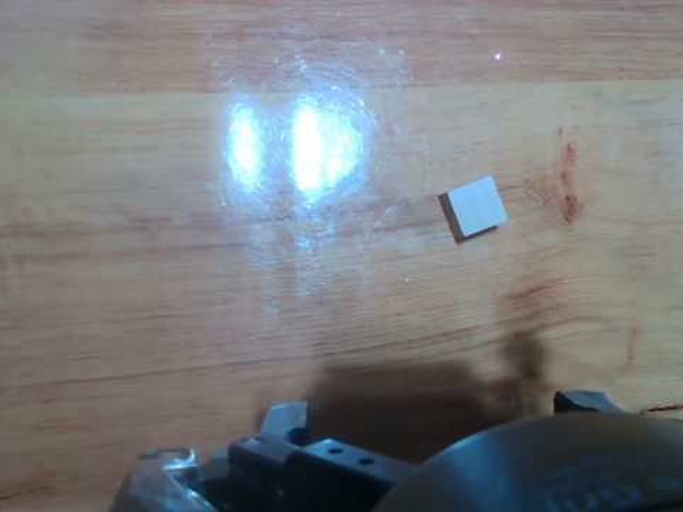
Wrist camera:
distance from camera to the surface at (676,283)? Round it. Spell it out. Seventeen inches.
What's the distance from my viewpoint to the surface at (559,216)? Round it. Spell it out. Seventeen inches.
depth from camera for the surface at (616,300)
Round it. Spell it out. Seventeen inches.
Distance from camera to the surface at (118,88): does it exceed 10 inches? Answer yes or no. Yes.
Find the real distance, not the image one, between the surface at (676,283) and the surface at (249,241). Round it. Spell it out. Eleven inches.
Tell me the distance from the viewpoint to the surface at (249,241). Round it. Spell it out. Seventeen inches.
